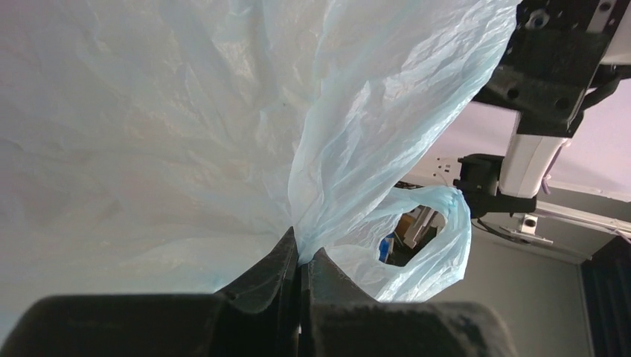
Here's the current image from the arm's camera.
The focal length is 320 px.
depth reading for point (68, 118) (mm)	233
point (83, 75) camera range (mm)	234
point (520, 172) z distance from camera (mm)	471
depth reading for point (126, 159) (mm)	244
